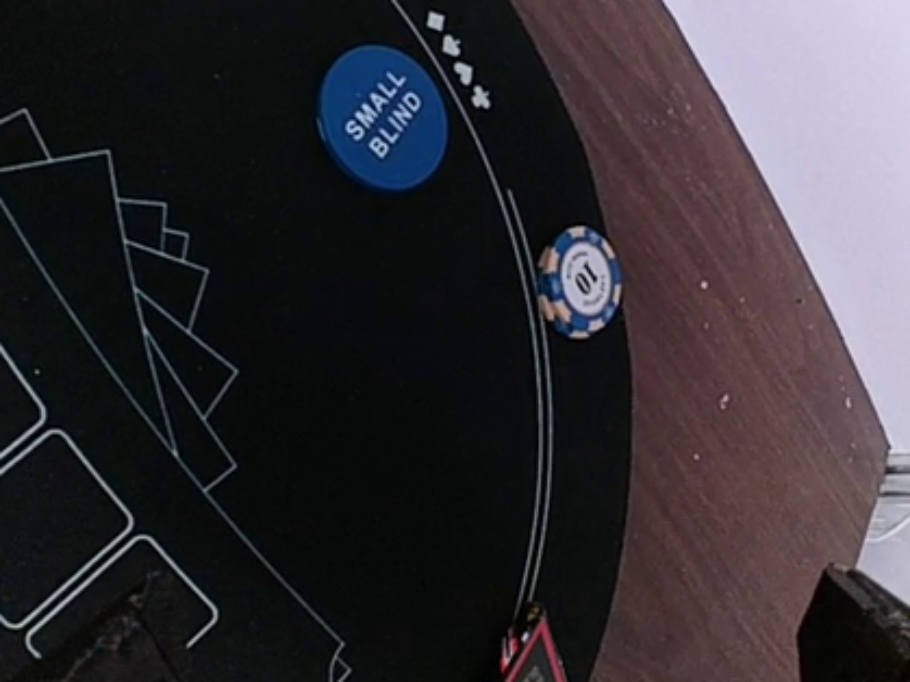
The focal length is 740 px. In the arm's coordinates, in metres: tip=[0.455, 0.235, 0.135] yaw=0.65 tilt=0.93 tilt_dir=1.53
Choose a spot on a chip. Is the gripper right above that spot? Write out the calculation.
Chip: pixel (578, 268)
Going straight down, the gripper lands at: (216, 525)
Offset right in the image ≈ 0.134 m
Offset up in the image ≈ 0.087 m
Image right, in the arm's axes = (cos(yaw), sin(yaw)) = (cos(0.65), sin(0.65)) = (0.796, 0.605)
Image up, in the arm's axes = (-sin(yaw), cos(yaw)) = (-0.605, 0.796)
Move = offset right · image right + offset up · image up = 0.134 · (0.796, 0.605) + 0.087 · (-0.605, 0.796) = (0.054, 0.150) m
Goal = tip + move = (0.455, 0.235) + (0.054, 0.150) = (0.509, 0.385) m
Length of the move = √(0.054² + 0.150²) = 0.159 m
Lined up (within 0.02 m)? 0.159 ≥ 0.02, so no
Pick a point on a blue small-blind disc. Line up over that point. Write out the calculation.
Blue small-blind disc: pixel (381, 111)
Going straight down, the gripper lands at: (216, 525)
Offset right in the image ≈ 0.046 m
Offset up in the image ≈ 0.127 m
Image right, in the arm's axes = (cos(yaw), sin(yaw)) = (cos(0.65), sin(0.65)) = (0.796, 0.605)
Image up, in the arm's axes = (-sin(yaw), cos(yaw)) = (-0.605, 0.796)
Move = offset right · image right + offset up · image up = 0.046 · (0.796, 0.605) + 0.127 · (-0.605, 0.796) = (-0.040, 0.129) m
Goal = tip + move = (0.455, 0.235) + (-0.040, 0.129) = (0.415, 0.364) m
Length of the move = √((-0.040)² + 0.129²) = 0.135 m
Lined up already (within 0.02 m)? 0.135 ≥ 0.02, so no
